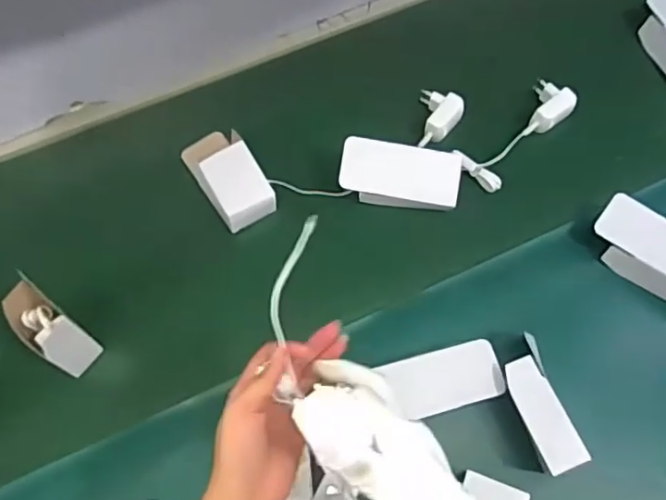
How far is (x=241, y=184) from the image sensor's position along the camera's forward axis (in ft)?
2.42

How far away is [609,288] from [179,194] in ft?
1.83

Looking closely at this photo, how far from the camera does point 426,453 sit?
0.41 meters

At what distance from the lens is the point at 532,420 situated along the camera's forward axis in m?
0.61

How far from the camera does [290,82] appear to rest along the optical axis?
815 mm

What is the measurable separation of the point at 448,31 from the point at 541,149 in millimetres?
307

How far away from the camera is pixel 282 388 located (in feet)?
1.49

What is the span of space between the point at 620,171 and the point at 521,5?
0.38m

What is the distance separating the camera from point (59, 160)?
2.726 feet

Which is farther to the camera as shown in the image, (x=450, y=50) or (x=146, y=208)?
(x=450, y=50)

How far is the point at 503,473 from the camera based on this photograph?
650 mm

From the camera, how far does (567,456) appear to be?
586 millimetres

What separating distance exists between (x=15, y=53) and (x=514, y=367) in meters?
0.68

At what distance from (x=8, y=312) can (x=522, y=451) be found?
570mm

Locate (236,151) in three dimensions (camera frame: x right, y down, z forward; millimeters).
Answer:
(-121, -123, 750)

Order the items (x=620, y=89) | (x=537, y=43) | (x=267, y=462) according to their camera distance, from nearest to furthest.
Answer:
1. (x=267, y=462)
2. (x=620, y=89)
3. (x=537, y=43)

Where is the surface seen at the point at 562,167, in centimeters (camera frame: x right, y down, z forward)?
(38.9, -14.0, 100.4)

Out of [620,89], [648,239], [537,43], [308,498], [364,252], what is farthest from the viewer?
[537,43]

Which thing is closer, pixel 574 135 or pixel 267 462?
pixel 267 462

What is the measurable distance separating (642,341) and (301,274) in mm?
436

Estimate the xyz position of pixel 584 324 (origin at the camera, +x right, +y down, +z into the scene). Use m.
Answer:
(0.310, 0.092, 0.732)

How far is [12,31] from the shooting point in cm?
70.0

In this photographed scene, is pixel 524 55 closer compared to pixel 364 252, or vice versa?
pixel 364 252
